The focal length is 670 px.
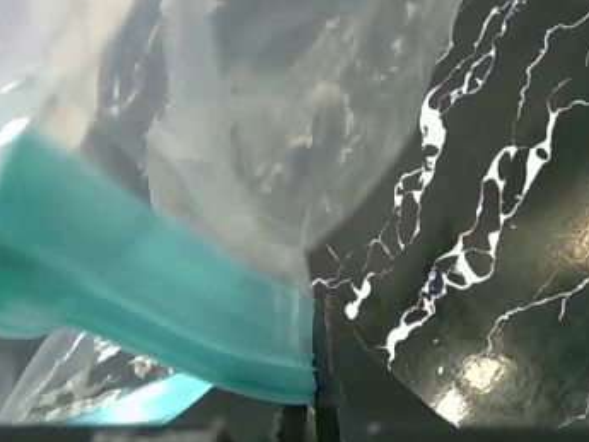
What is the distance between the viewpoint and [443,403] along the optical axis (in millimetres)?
343

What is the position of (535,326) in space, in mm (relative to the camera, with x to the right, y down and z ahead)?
(115, 51, 315)

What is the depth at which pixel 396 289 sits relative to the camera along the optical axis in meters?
0.368

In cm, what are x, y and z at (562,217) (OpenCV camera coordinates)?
(12.6, -0.2, 31.0)

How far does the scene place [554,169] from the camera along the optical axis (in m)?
0.315

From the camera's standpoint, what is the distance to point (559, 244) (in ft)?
1.018

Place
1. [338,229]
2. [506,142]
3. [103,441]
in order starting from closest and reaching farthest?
[103,441], [506,142], [338,229]

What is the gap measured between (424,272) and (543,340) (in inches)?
2.85

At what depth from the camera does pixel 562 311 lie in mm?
307

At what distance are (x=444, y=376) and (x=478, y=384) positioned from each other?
20 mm

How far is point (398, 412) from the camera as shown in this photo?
0.083 m

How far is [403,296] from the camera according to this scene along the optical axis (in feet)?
1.196

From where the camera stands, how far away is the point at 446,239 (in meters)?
0.350

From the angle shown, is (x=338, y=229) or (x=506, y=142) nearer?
(x=506, y=142)

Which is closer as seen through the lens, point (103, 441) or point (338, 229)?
point (103, 441)

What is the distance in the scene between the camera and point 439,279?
1.151 ft

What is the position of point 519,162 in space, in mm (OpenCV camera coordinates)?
(111, -29, 326)

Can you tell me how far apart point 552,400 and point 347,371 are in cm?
24.4

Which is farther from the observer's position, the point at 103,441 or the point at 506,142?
the point at 506,142

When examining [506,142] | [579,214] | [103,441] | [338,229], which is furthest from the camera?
[338,229]

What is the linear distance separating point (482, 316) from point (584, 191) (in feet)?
0.259

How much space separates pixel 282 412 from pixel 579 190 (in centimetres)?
26.1
